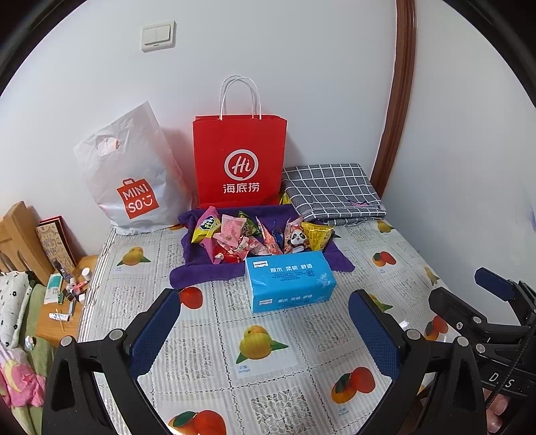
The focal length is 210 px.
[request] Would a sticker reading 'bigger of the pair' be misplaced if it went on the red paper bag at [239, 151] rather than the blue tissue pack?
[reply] no
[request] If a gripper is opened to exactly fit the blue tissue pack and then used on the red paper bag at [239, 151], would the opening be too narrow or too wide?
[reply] too narrow
